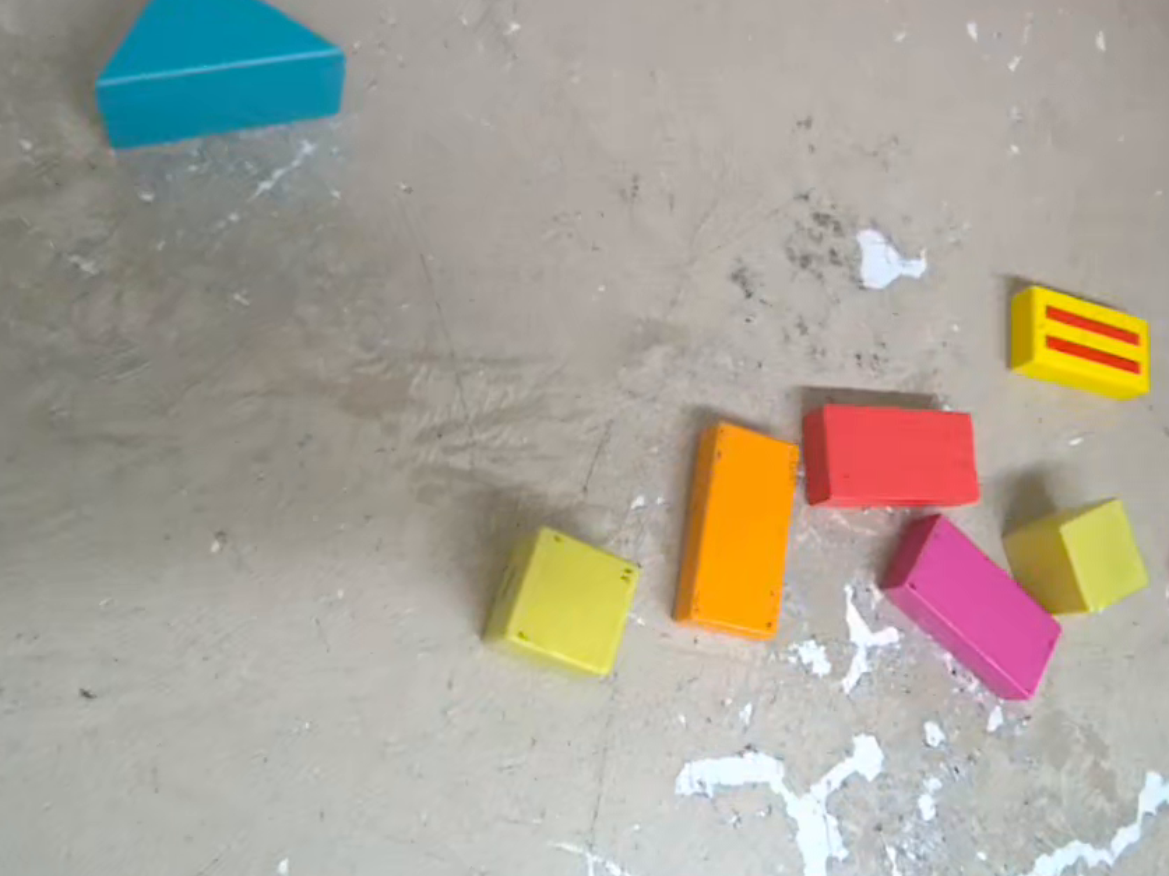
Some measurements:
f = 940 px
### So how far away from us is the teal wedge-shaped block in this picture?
23.0 centimetres.

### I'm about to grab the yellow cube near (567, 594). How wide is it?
3.2 centimetres.

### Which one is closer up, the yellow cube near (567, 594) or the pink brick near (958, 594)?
The yellow cube.

